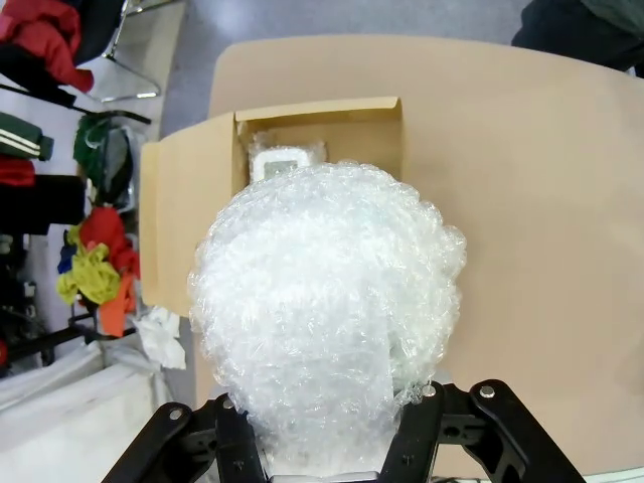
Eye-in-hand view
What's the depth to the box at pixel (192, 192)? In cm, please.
roughly 42.4 centimeters
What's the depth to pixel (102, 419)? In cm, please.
roughly 121.7 centimeters
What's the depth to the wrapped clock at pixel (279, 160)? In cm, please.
roughly 40.4 centimeters
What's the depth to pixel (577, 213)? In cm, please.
roughly 38.1 centimeters
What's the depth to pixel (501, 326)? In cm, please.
roughly 41.3 centimeters
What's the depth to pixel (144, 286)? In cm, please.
roughly 48.3 centimeters
